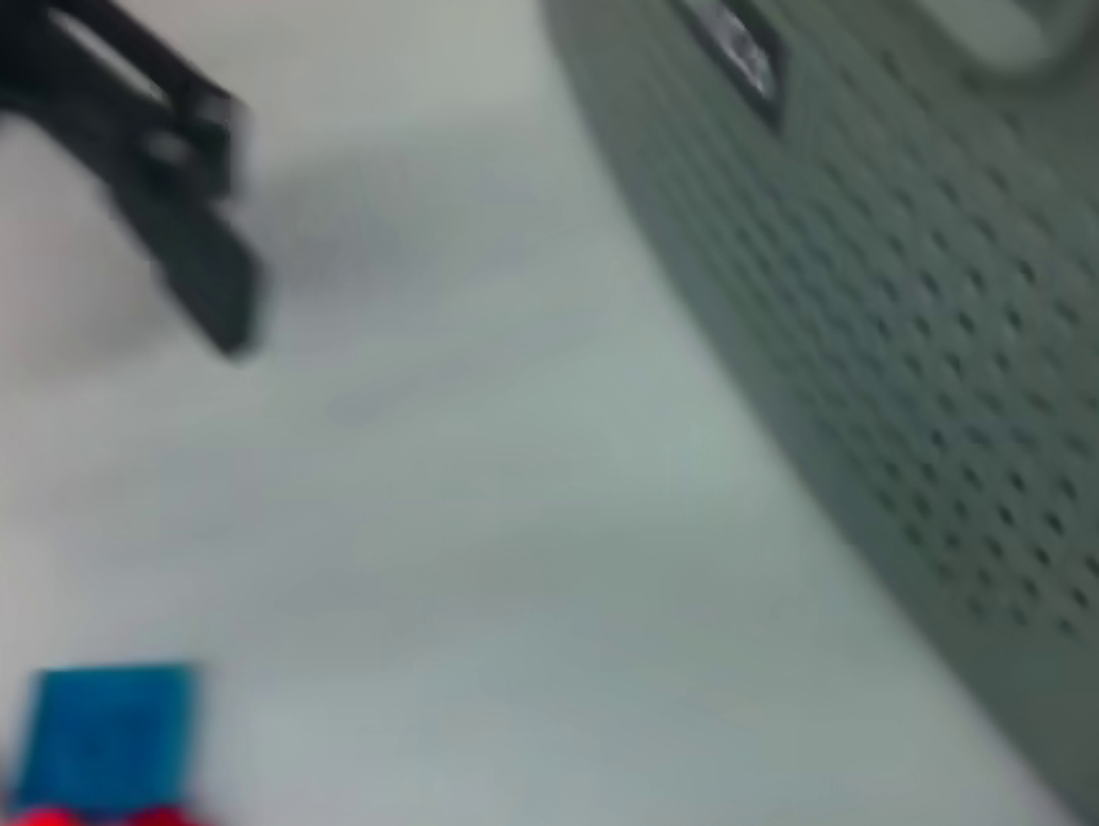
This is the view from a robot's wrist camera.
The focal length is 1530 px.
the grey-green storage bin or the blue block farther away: The blue block.
